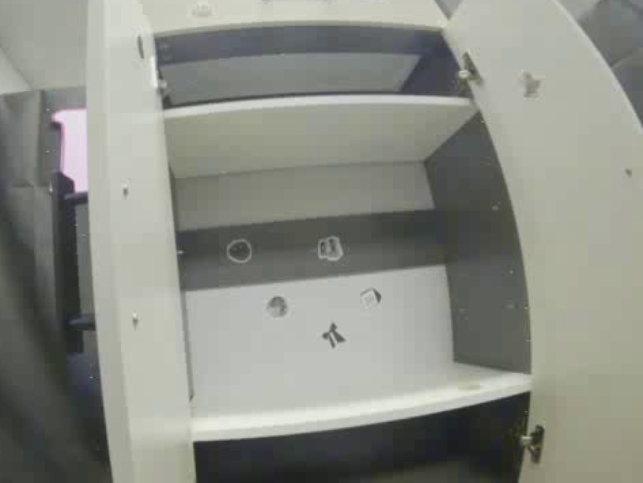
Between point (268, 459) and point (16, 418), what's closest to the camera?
point (268, 459)
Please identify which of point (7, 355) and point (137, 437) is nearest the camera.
point (137, 437)
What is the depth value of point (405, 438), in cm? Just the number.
83.3
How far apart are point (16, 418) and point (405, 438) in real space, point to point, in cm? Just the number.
101.2
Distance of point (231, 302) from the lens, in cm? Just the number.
78.9
